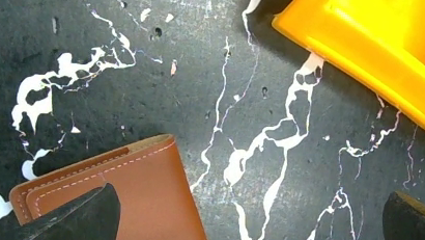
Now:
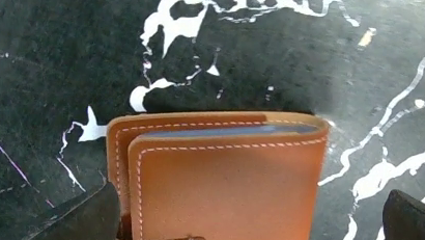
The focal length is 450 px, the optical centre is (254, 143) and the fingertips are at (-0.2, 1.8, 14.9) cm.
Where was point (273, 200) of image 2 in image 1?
[155, 203]
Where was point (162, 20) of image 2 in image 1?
[23, 108]
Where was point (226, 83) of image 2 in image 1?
[88, 135]
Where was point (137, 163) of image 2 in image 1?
[37, 210]
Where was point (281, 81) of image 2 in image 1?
[127, 119]
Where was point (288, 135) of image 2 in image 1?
[143, 149]
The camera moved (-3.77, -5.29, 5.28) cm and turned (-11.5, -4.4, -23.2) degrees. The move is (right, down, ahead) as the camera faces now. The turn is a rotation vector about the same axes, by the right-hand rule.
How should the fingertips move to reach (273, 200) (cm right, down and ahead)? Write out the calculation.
Match in image 1: (155, 203)
Lens distortion: small
Corrected for the turn = (155, 203) rotated by (11.5, 4.4, 23.2) degrees = (192, 78)
Shift in y = 78 - 200 = -122 px
Pixels from centre = 78 - 143 = -65 px
Depth = (focal length · move down - pixels from centre · move ahead) / shift = (450 · (-5.29) - (-65) · 5.28) / (-122) = (-2380.5 - (-343.2)) / (-122) = -2037.3 / (-122) = 16.7 cm
Right of the camera = (x - centre x) · depth / focal length = (273 - 254) · 16.7 / 450 = 0.7 cm
Down from the camera = (y - centre y) · depth / focal length = (200 - 143) · 16.7 / 450 = 2.1 cm
Offset = (right, down, depth) - fingertips = (0.7, 2.1, 16.7) - (-0.2, 1.8, 14.9) = (0.9, 0.3, 1.8) cm
Would closing now pinch that exact spot? maybe
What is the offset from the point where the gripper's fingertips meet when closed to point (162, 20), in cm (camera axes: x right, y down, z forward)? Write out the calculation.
Match in image 1: (23, 108)
Lens distortion: small
Corrected for the turn = (23, 108) rotated by (11.5, 4.4, 23.2) degrees = (104, -65)
Shift in y = -65 - 20 = -85 px
Pixels from centre = -65 - 143 = -208 px
Depth = (focal length · move down - pixels from centre · move ahead) / shift = (450 · (-5.29) - (-208) · 5.28) / (-85) = (-2380.5 - (-1098.24)) / (-85) = -1282.26 / (-85) = 15.1 cm
Right of the camera = (x - centre x) · depth / focal length = (162 - 254) · 15.1 / 450 = -3.1 cm
Down from the camera = (y - centre y) · depth / focal length = (20 - 143) · 15.1 / 450 = -4.1 cm
Offset = (right, down, depth) - fingertips = (-3.1, -4.1, 15.1) - (-0.2, 1.8, 14.9) = (-2.9, -5.9, 0.2) cm
Would closing now pinch that exact spot? no
